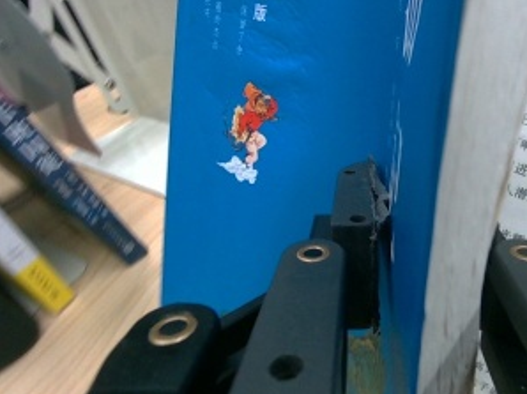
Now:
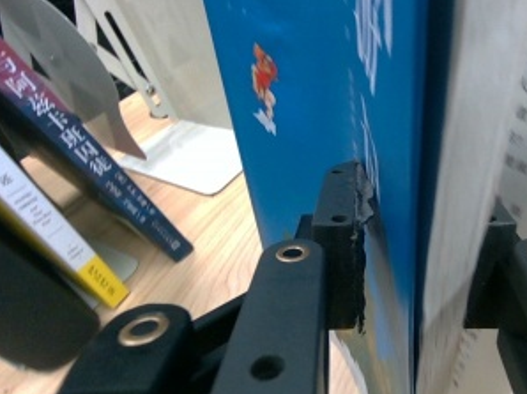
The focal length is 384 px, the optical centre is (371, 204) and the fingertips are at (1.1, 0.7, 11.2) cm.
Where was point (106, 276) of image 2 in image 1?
[50, 279]
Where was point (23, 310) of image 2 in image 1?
out of view
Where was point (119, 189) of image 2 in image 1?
[68, 189]
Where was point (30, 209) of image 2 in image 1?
out of view
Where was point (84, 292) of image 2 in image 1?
[23, 296]
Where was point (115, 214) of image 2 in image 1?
[63, 214]
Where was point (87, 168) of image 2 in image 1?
[33, 167]
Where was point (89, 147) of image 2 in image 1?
[36, 144]
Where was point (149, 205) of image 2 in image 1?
[101, 207]
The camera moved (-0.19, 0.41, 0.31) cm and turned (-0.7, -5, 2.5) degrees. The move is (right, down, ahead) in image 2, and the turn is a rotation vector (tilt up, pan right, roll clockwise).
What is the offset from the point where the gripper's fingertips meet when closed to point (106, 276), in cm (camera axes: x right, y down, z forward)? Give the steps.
Match in image 1: (50, 279)
Lens distortion: small
Without the rotation = (50, 279) rotated by (0.7, 5, -2.5) degrees = (107, 282)
Shift in y = 282 − 276 = 6 px, too small to triangulate
Depth ≈ 23.0 cm
Right of the camera ≈ -16.0 cm
Down from the camera ≈ 4.4 cm
From the fingertips = (right, down, depth) − fingertips = (-16.0, 4.4, 23.0) − (1.1, 0.7, 11.2) = (-17.1, 3.7, 11.8) cm
If I closed now, would that point be between the fingertips? no
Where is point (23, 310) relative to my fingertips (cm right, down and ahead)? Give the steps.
Match in image 1: out of view, so can't triangulate
Depth ≈ 19.0 cm
Right of the camera ≈ -17.4 cm
Down from the camera ≈ 5.3 cm
From the fingertips = (right, down, depth) − fingertips = (-17.4, 5.3, 19.0) − (1.1, 0.7, 11.2) = (-18.5, 4.6, 7.8) cm
If I closed now, would that point be between the fingertips? no
